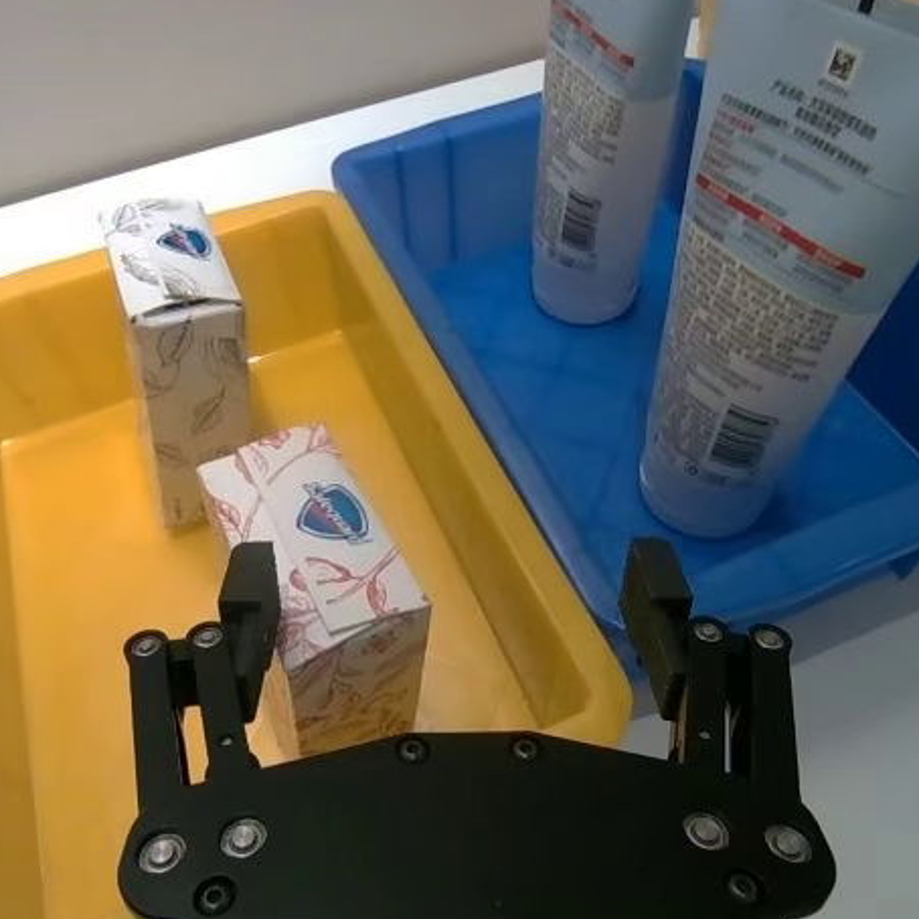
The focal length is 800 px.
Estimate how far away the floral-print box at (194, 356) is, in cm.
23.1
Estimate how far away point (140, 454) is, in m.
0.318
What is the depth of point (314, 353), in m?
0.350
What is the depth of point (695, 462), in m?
0.257
